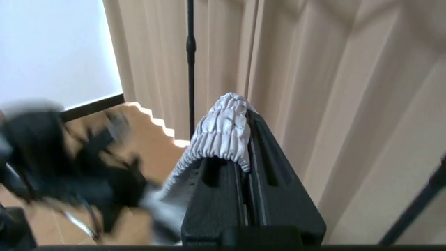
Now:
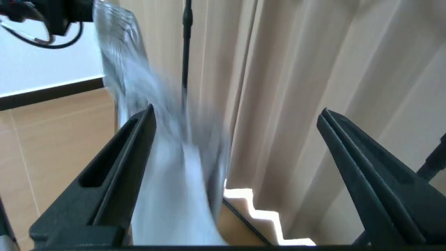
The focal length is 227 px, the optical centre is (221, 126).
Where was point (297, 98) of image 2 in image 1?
[302, 114]
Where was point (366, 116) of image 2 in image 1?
[370, 129]
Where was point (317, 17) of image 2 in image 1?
[314, 38]
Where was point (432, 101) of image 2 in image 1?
[432, 113]
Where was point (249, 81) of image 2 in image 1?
[253, 99]
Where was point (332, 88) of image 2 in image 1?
[334, 103]
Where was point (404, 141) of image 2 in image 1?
[409, 152]
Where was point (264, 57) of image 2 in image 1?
[266, 77]
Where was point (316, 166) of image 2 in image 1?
[325, 177]
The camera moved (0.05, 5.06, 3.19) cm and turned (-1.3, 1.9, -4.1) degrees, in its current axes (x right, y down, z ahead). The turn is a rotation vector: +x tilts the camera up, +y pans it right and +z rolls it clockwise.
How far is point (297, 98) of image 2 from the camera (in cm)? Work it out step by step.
Match in image 1: (302, 114)
Lens distortion: small
Without the rotation = (302, 114) rotated by (1.3, -1.9, 4.1) degrees = (295, 114)
Disparity in y = 114 - 98 = 16 px
Pixels from centre = 114 - 126 = -12 px
Depth = (focal length * move down - pixels from centre * move ahead) / disparity = (227 * 5.06 - (-12) * 3.19) / 16 = (1148.62 - (-38.28)) / 16 = 1186.9 / 16 = 74.2 cm
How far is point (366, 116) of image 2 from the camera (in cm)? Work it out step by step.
Match in image 1: (370, 129)
Lens distortion: small
Without the rotation = (370, 129) rotated by (1.3, -1.9, 4.1) degrees = (359, 134)
Disparity in y = 134 - 116 = 18 px
Pixels from centre = 134 - 126 = 8 px
Depth = (focal length * move down - pixels from centre * move ahead) / disparity = (227 * 5.06 - 8 * 3.19) / 18 = (1148.62 - 25.52) / 18 = 1123.1 / 18 = 62.4 cm
